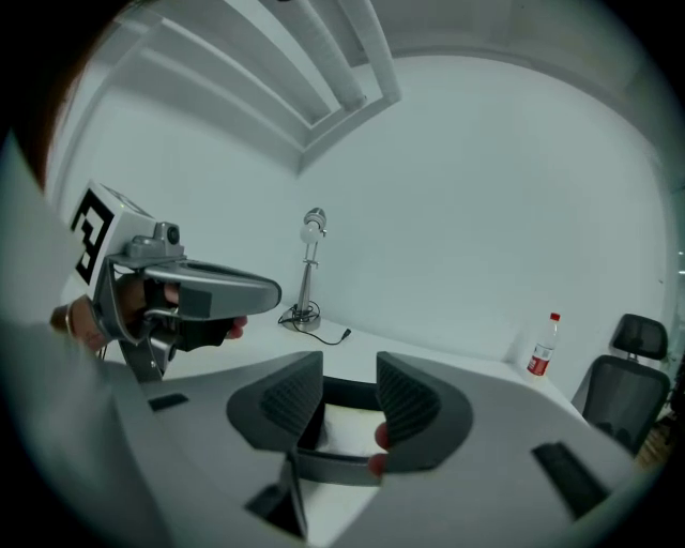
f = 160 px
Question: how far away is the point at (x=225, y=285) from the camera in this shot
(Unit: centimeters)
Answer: about 9.3 cm

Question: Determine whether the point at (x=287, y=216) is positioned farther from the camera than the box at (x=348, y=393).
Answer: yes

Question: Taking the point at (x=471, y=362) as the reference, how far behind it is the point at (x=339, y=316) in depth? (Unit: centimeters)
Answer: about 25.7 cm

